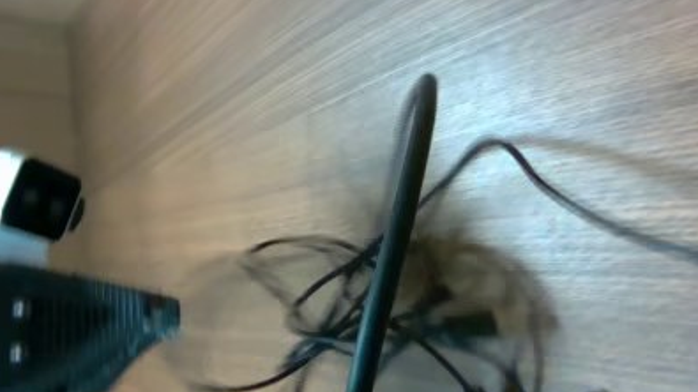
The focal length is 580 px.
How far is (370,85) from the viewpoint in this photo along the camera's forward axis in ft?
1.200

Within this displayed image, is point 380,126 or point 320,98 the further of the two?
point 320,98

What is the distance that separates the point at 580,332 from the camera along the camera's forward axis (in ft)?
0.852

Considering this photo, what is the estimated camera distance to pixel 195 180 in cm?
57.3

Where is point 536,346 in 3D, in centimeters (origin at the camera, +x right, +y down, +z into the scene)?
(9.3, 7.5, 27.8)

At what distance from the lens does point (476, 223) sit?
0.999 feet

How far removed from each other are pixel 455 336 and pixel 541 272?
6.9cm

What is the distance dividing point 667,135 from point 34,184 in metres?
0.306

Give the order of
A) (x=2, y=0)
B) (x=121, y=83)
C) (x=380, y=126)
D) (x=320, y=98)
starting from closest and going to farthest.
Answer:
1. (x=380, y=126)
2. (x=320, y=98)
3. (x=121, y=83)
4. (x=2, y=0)

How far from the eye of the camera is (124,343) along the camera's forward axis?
0.268 m

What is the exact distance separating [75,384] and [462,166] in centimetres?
23.0

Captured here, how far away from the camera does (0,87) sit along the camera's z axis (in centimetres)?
84.8

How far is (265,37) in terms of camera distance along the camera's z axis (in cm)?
46.0

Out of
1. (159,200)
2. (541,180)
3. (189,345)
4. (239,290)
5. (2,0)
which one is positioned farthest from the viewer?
(2,0)

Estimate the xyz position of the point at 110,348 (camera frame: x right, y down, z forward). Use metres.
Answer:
(-0.113, 0.073, 0.269)

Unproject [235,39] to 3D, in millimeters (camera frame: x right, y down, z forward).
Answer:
(-96, -133, 495)

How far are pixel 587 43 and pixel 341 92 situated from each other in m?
0.173

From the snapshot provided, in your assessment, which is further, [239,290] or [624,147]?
[239,290]

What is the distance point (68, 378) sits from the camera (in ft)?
0.930

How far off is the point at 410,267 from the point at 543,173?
105 millimetres

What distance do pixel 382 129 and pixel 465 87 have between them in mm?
69

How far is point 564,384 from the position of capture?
0.873 ft

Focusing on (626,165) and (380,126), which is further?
(380,126)
